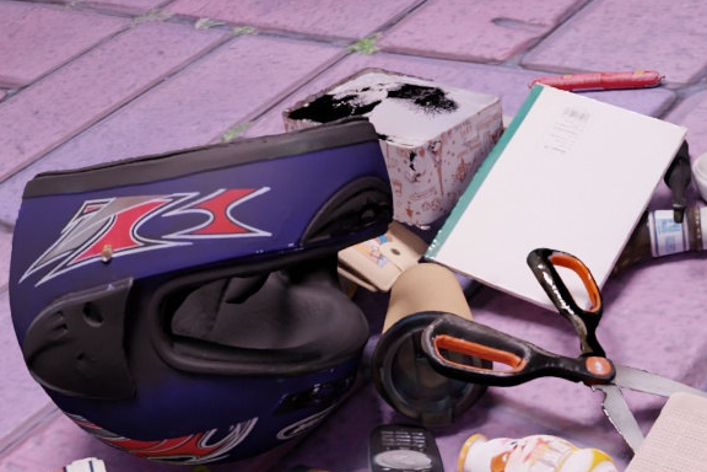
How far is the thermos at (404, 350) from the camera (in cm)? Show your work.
Opposite edges: (409, 267), (441, 429)
Real size parallel to the image plane ≈ 13.0 cm
Size in the image = √((441 - 409)² + (429 - 267)²) = 165 px
Focal length ≈ 1130 px
Distance = focal length · real size / size in the image = 1130 · 13.0 / 165 = 89.0 cm
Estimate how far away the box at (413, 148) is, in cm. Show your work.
Opposite edges: (301, 101), (444, 218)
Real size parallel to the image plane ≈ 17.8 cm
Size in the image = √((444 - 301)² + (218 - 101)²) = 185 px
Distance = focal length · real size / size in the image = 1130 · 17.8 / 185 = 108.7 cm
